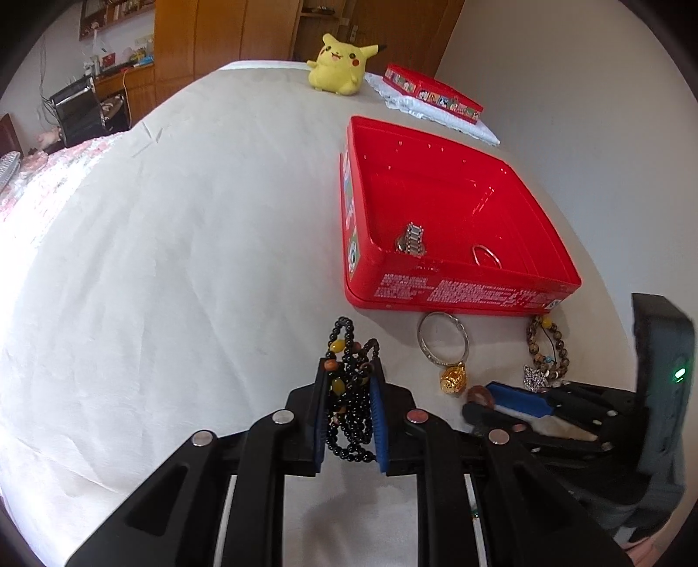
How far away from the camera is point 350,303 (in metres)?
0.209

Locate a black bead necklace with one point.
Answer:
(350, 419)

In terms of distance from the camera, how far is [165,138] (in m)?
0.285

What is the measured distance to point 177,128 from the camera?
307mm

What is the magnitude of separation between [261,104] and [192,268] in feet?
1.316

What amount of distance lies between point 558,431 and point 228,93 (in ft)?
2.557

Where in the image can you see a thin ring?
(485, 255)

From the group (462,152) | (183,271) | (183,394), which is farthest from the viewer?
(462,152)

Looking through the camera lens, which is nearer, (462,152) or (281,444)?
(281,444)

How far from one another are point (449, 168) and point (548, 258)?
187mm

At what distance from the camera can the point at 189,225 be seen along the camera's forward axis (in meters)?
0.214

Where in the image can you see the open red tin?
[462,278]

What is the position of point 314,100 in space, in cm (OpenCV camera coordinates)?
(-7.2, -41.2, 44.8)

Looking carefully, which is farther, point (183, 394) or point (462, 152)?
point (462, 152)

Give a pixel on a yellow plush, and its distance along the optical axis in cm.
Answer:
(339,66), 42.7 cm

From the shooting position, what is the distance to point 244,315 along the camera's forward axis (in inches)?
7.20

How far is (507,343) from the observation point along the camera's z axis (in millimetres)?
225

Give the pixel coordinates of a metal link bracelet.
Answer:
[410, 239]

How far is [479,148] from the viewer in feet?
1.719

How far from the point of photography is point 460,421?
6.90 inches

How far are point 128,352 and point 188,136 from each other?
33.0 cm

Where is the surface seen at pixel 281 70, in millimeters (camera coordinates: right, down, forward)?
(-209, -695, 583)
